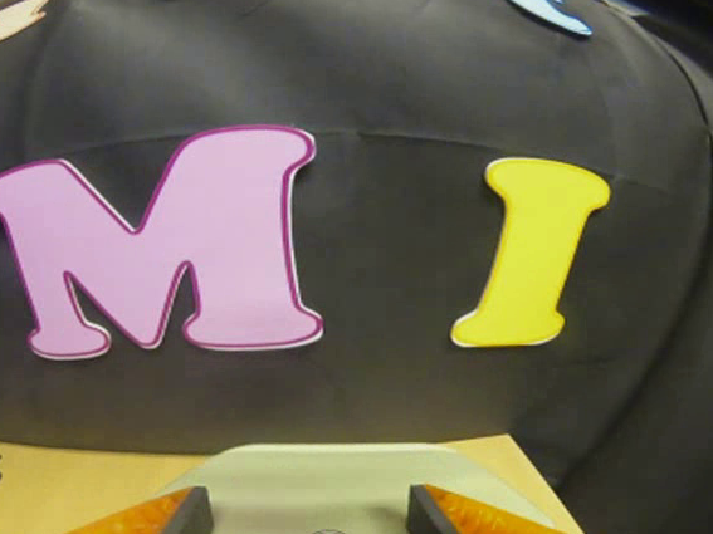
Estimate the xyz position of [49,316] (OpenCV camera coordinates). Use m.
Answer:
(-0.366, 0.046, 0.370)

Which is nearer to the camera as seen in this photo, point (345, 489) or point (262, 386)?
point (345, 489)

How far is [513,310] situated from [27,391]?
0.714 metres

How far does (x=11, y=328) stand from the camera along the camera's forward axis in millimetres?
362

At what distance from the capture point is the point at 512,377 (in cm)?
55.3

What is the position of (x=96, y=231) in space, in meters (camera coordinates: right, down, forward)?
(-0.265, -0.056, 0.350)

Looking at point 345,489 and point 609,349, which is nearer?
point 345,489

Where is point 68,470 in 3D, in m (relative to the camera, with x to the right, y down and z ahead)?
(-0.552, 0.416, 0.513)

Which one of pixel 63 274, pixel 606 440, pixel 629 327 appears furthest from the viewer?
pixel 606 440

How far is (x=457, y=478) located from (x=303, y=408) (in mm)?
314

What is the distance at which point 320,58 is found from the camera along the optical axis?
347mm

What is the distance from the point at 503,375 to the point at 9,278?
0.687 m

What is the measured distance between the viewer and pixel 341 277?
43.4 cm

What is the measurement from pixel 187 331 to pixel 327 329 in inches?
6.49

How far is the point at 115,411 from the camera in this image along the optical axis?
46.9 cm

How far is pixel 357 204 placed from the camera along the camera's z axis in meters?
0.405

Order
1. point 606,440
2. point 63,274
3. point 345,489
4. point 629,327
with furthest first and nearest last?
1. point 606,440
2. point 629,327
3. point 63,274
4. point 345,489

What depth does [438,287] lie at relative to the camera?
0.461 meters

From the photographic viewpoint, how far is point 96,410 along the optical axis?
1.512ft

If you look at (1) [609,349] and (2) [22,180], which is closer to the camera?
(2) [22,180]

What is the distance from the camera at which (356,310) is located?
1.495 feet

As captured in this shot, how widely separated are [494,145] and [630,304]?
14.55 inches

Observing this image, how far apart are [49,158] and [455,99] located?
424 mm
